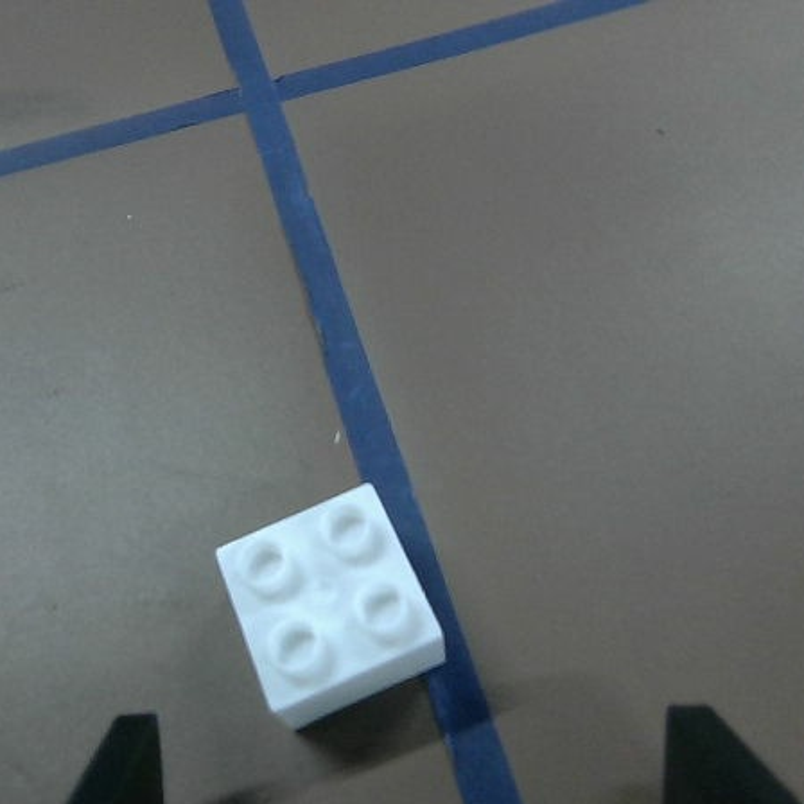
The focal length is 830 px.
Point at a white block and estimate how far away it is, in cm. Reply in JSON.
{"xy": [336, 620], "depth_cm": 14.2}
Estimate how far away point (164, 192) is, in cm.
22.1
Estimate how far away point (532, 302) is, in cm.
19.4
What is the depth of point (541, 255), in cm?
20.0
